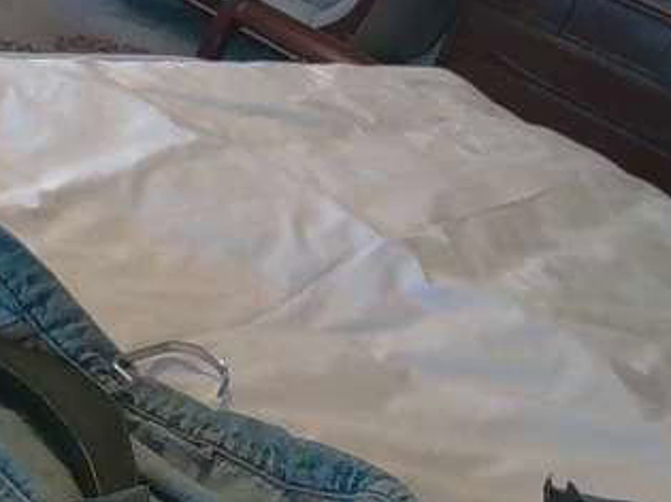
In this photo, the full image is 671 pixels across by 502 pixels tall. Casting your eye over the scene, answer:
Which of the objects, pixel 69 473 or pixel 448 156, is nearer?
pixel 69 473

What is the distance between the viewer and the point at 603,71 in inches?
114.55

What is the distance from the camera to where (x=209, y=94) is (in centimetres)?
103.0

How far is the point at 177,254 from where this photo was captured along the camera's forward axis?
67.2 cm

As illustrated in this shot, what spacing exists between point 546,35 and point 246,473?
2783 millimetres

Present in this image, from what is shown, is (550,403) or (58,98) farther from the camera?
(58,98)

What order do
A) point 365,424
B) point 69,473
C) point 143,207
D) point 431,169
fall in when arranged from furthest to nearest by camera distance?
point 431,169 > point 143,207 > point 365,424 > point 69,473

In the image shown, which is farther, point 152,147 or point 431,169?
point 431,169

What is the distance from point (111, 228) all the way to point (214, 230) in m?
0.089

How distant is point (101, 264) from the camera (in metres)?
0.619

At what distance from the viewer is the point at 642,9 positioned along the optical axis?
2.819 meters

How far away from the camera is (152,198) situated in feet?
2.331

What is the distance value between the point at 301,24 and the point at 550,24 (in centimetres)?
142.1

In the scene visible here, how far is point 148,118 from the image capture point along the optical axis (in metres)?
0.812

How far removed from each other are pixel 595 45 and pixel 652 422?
8.136 ft

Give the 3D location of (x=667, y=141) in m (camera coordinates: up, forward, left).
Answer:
(0.363, 2.839, -1.106)

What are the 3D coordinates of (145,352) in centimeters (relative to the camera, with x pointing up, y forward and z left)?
(-6.3, 51.2, 11.8)

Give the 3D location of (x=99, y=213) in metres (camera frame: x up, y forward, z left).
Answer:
(0.030, 0.668, 0.190)

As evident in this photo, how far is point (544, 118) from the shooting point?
3.027m

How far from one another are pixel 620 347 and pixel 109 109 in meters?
0.535

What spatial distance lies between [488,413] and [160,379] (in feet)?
0.834

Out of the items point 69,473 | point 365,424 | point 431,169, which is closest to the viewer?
point 69,473

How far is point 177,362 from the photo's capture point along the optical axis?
0.531 metres
